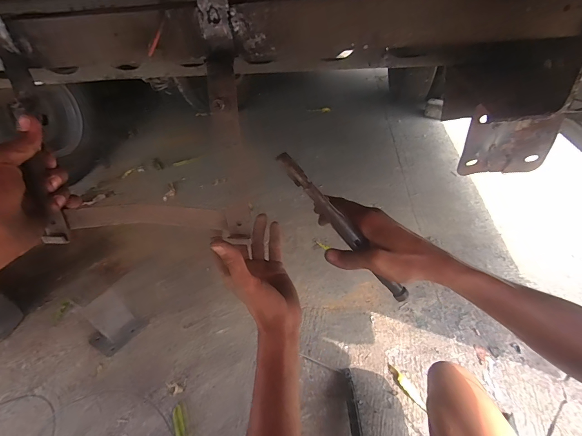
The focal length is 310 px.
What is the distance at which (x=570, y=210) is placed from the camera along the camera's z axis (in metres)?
1.223

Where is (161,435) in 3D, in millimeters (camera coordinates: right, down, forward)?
(-350, 594, 841)

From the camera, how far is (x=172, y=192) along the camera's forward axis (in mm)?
1683

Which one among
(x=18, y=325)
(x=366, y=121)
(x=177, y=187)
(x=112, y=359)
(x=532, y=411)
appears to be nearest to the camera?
(x=532, y=411)

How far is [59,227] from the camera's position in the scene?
36.1 cm

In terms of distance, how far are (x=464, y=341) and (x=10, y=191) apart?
1088mm

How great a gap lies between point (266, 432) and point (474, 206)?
4.662ft

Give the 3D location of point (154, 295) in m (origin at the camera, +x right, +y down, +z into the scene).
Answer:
(-0.528, 0.306, 1.226)

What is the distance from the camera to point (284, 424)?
1.061 feet

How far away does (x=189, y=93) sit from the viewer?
2318 millimetres

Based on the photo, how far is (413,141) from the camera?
6.422ft

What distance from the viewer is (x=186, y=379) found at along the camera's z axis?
95.9cm

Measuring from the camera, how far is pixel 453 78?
1.450 feet

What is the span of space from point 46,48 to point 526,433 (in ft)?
3.690

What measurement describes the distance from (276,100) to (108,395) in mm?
2345

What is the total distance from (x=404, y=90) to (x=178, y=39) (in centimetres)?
250.2

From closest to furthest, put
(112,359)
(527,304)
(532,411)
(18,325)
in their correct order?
(527,304), (532,411), (112,359), (18,325)

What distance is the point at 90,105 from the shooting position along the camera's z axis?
2262mm

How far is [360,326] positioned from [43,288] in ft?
4.249

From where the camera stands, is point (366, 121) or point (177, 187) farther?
point (366, 121)

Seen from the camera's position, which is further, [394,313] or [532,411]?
[394,313]

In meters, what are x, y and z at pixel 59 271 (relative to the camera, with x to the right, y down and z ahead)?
(-1.010, 0.239, 1.402)
